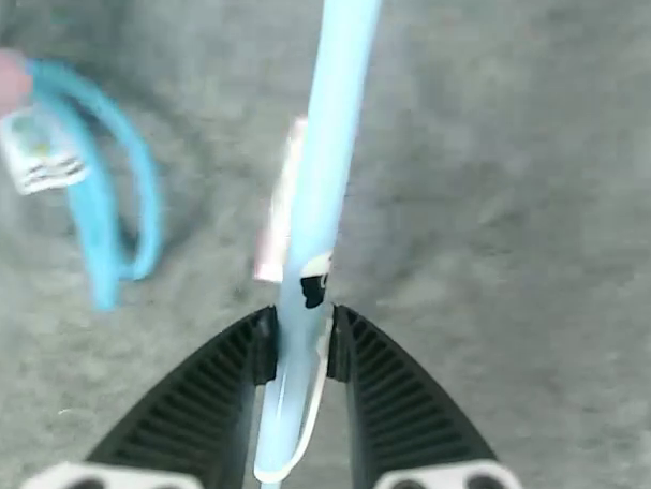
Q1. Does the small white tag at (38, 150) or the light blue pen at (325, 172) sit farther from the camera?
A1. small white tag

Q2. Range to the surface at (286, 91)? Use meters. Digits only.
A2. 0.189

Q3. Any idea how far the light blue pen at (325, 172) is from the small white tag at (38, 150)? Use meters. Digits only.
A3. 0.128

Q4. Which lies at the greater depth: the surface at (230, 415) or the surface at (118, 13)?
A4. surface at (118, 13)

Q5. Depth reading at the surface at (490, 13)? Use meters. Digits only.
A5. 0.181

Q6. Compute the depth of the surface at (77, 199) in camera coordinates. Use meters. Digits only.
A6. 0.187

